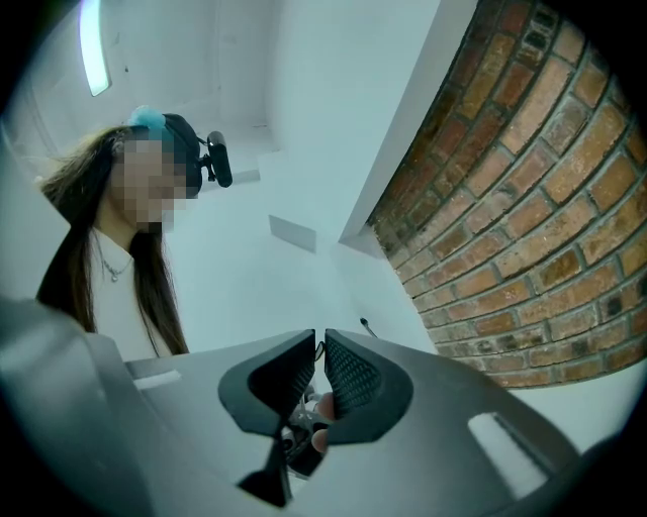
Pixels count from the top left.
distance camera the surface at <319, 178>
1) 12.1 cm
2) 54.5 cm
3) 5.7 cm
4) 25.7 cm
2

Distance from the surface at <319, 178> to the surface at <339, 199>?
1) 8.0 cm
2) 14.6 cm
2

Is the surface at <215, 284> nearer to the camera than the surface at <414, 207>, or the other way round?
1) the surface at <414, 207>
2) the surface at <215, 284>
1

